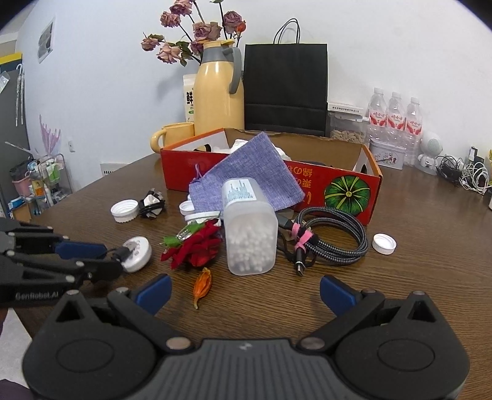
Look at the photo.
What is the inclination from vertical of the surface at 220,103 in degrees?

0 degrees

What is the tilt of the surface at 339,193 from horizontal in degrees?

88 degrees

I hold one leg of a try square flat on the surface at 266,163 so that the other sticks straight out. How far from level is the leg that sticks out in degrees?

1 degree

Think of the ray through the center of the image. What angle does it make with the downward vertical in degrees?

64 degrees

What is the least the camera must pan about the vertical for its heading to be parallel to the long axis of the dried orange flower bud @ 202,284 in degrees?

18 degrees

